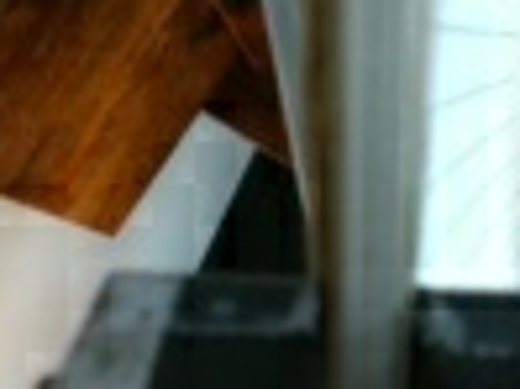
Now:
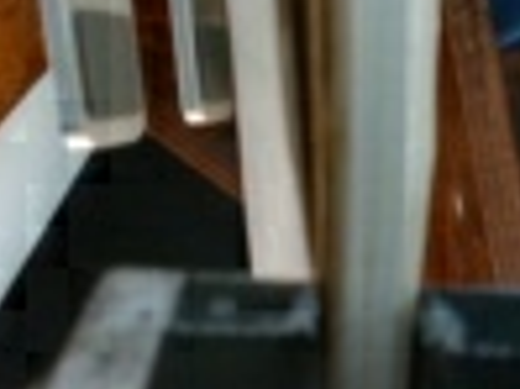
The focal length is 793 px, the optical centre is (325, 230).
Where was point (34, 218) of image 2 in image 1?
[185, 264]
